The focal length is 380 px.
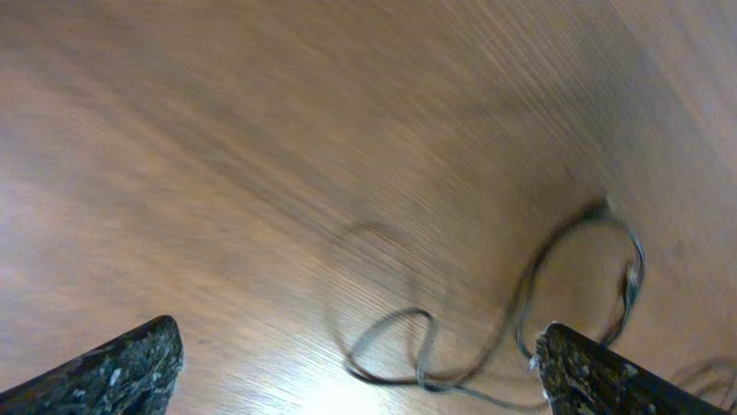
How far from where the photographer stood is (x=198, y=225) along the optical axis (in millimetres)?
220

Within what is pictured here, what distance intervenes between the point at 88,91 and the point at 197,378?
7.04 inches

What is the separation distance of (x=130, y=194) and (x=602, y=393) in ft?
0.744

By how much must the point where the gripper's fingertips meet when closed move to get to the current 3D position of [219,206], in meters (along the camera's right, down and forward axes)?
(-0.088, -0.035, 0.126)

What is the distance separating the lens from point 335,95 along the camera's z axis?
230 millimetres

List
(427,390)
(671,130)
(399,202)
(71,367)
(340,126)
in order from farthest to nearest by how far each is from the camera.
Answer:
(671,130), (427,390), (399,202), (340,126), (71,367)

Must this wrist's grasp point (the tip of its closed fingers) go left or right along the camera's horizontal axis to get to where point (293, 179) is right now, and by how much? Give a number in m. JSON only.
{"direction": "left", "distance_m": 0.046}

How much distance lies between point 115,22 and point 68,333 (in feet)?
0.564

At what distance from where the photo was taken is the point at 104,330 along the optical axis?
0.215 m

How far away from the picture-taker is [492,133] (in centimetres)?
27.1

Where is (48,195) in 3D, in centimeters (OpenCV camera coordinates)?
(-16.8, -0.7, 19.4)

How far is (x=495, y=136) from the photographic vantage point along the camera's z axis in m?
0.272

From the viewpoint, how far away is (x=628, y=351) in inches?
14.39

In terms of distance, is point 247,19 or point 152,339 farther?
point 247,19

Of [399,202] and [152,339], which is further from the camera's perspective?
[399,202]

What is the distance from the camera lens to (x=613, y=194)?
0.320m

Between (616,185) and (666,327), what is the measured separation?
0.178m

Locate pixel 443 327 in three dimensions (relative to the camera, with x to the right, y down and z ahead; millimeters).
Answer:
(58, 93, 290)

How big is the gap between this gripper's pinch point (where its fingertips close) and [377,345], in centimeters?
19.1

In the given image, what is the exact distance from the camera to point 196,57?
0.666ft

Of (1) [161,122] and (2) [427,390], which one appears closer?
(1) [161,122]

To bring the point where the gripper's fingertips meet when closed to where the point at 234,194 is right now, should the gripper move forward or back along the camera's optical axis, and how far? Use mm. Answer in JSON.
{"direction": "forward", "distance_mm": 128}

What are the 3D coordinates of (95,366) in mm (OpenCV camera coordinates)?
(-49, 28, 66)

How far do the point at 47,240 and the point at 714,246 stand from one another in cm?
55.4

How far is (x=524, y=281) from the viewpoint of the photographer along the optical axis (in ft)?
1.006

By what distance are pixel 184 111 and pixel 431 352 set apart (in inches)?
9.42

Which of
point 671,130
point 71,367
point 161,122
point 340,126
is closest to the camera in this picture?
point 71,367
